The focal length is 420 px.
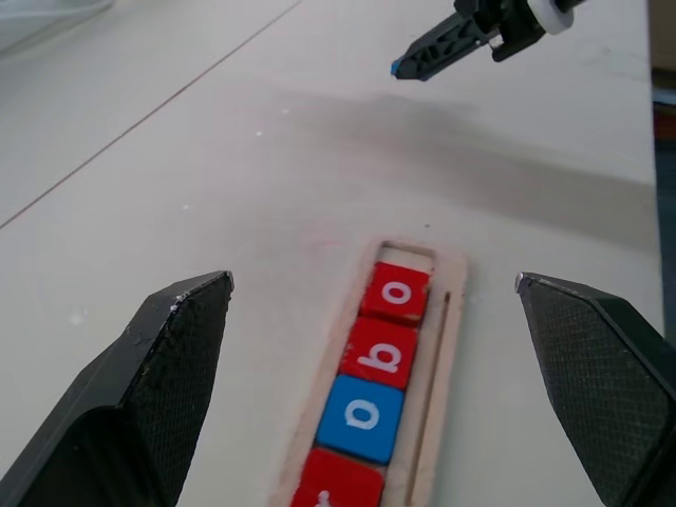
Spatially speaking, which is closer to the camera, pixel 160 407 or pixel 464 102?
pixel 160 407

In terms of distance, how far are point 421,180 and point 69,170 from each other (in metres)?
0.247

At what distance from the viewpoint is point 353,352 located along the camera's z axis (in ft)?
0.633

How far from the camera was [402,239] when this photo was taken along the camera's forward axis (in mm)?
246

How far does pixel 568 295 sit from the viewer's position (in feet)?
0.266

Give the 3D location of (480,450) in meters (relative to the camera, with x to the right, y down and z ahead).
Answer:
(0.060, 0.082, 0.173)

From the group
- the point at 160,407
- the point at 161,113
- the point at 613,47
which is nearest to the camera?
the point at 160,407

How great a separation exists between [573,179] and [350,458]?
24.2cm

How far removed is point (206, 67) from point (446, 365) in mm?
343

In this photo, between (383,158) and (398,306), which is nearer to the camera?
(398,306)

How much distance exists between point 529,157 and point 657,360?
0.273 metres

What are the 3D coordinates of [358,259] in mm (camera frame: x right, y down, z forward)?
(12, 2, 242)

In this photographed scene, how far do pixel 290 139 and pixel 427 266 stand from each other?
0.493 ft

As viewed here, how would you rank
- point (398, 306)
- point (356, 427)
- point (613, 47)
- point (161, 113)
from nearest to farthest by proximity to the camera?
point (356, 427) → point (398, 306) → point (161, 113) → point (613, 47)

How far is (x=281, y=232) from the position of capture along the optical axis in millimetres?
256

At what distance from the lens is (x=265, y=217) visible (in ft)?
0.867

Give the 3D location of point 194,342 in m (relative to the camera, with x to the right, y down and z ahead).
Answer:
(-0.027, 0.016, 0.078)

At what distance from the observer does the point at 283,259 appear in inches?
9.54

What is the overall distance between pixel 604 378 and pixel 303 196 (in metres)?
0.226

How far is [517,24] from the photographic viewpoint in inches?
10.51

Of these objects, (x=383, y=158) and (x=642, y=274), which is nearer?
(x=642, y=274)

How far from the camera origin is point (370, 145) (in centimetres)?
31.1

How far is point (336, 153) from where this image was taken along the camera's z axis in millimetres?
305
